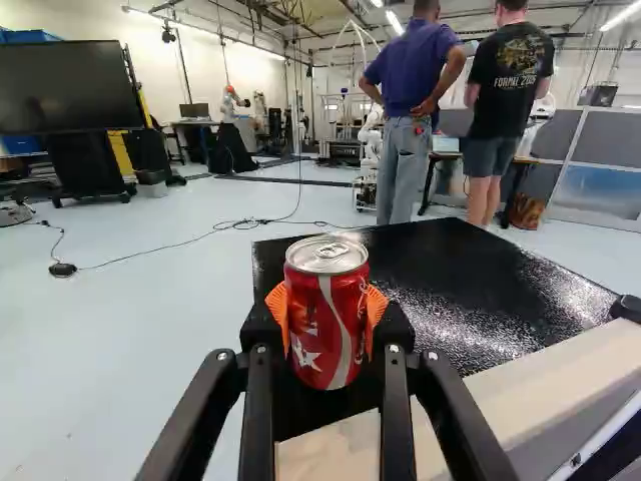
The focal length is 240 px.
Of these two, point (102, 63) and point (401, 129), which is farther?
point (102, 63)

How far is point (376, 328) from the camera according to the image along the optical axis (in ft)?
0.468

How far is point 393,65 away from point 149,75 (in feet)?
20.129

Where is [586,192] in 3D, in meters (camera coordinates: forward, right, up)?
(2.632, 2.865, 0.660)

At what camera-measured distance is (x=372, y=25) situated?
6.447 meters

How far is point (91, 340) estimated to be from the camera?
121.9 cm

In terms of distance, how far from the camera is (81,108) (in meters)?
2.568

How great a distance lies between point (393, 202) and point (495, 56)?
3.895 feet

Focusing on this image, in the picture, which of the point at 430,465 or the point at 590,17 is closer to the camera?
the point at 430,465

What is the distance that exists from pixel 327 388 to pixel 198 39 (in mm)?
8044

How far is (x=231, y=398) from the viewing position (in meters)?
0.118

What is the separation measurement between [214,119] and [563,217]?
24.880 feet

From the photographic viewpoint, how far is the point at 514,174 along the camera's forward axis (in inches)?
105.44

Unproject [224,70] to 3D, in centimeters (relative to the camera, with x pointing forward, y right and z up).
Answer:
(621.2, -280.0, 474.6)

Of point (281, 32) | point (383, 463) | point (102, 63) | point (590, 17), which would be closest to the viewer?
point (383, 463)

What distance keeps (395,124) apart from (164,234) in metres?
2.378

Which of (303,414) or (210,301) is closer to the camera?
(303,414)

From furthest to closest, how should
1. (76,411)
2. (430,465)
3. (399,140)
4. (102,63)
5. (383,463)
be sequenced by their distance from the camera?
(102,63)
(399,140)
(76,411)
(430,465)
(383,463)

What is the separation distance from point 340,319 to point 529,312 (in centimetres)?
26.3

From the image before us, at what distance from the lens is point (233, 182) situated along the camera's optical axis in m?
4.519

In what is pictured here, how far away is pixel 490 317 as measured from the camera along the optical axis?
0.922 feet

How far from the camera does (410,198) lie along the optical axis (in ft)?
6.253

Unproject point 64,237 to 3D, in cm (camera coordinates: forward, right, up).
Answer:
(232.0, -266.5, 13.5)
